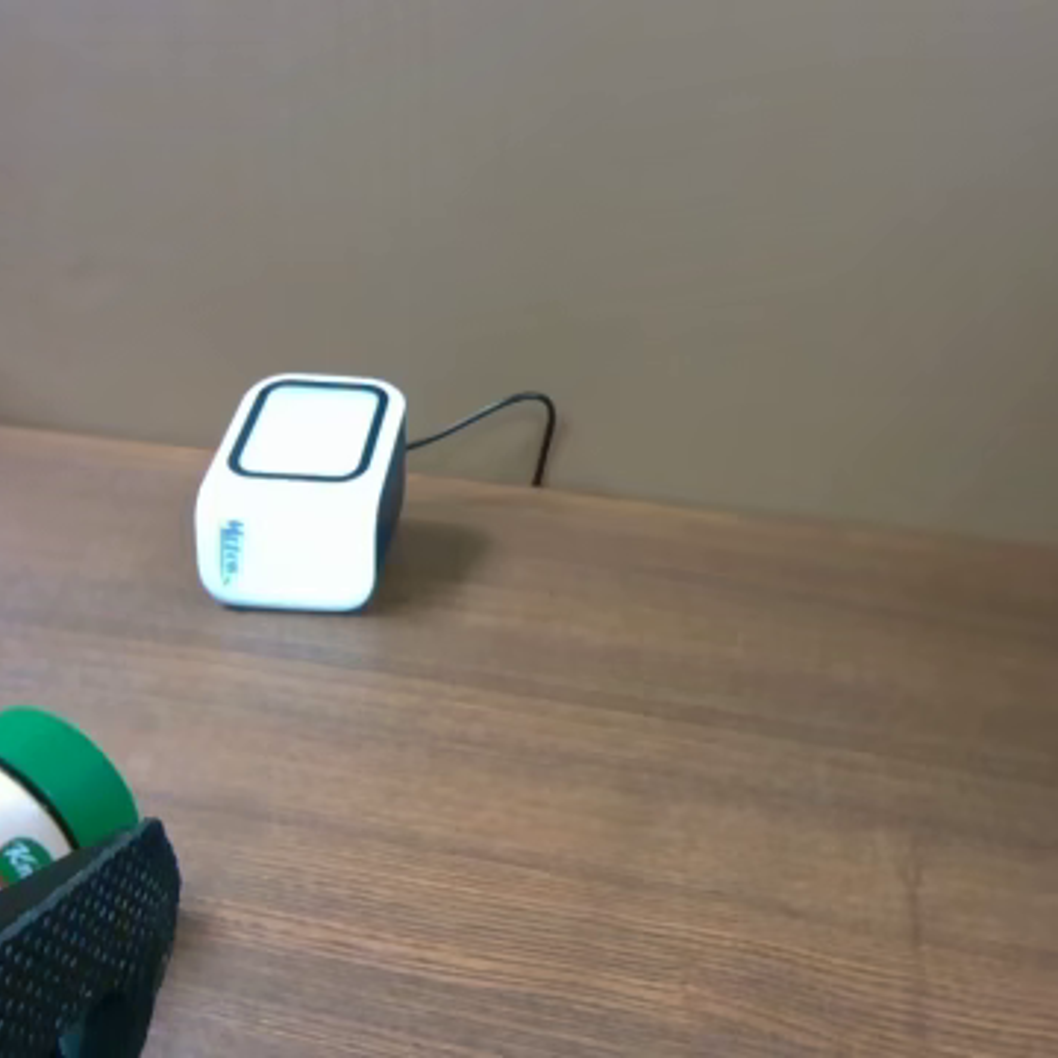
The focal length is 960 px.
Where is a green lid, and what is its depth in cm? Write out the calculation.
Position in the image: (27, 739)
Endpoints: (33, 792), (78, 731)
Size in pixels = √((78 - 33)² + (792 - 731)²) = 76 px
True size ≈ 2.2 cm
Depth = focal length · true size / size in pixels = 960 · 2.2 / 76 = 27.8 cm
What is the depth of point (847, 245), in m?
0.554
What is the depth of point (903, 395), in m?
0.589
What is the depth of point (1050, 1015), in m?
0.302
